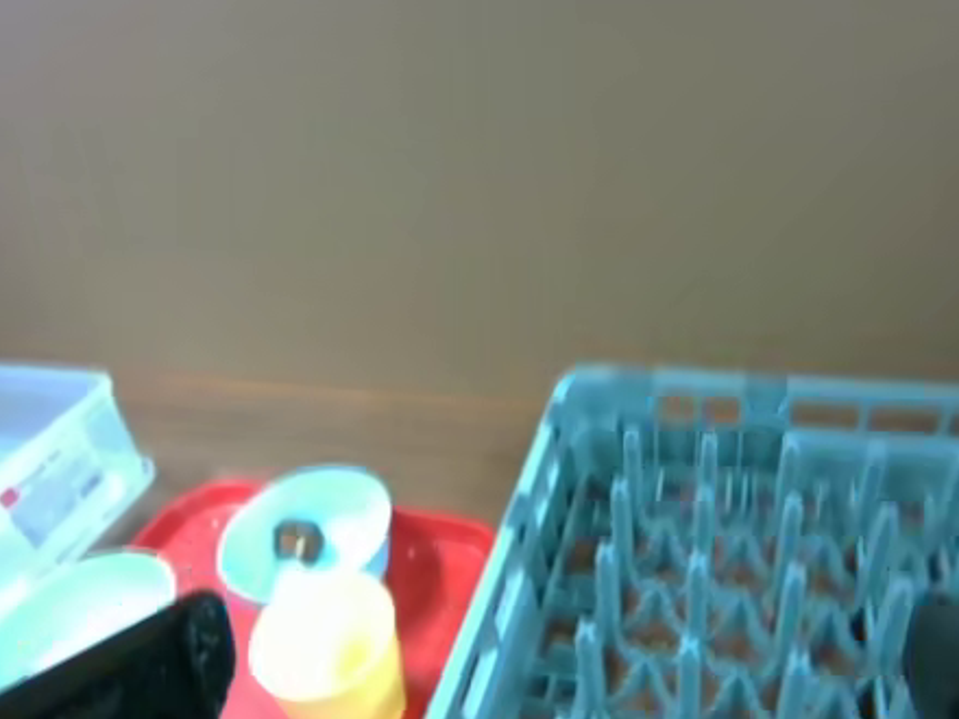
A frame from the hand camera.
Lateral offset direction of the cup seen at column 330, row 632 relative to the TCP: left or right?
Left
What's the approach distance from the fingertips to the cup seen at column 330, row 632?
~23.7 cm
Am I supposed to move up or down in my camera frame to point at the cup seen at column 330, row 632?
Down
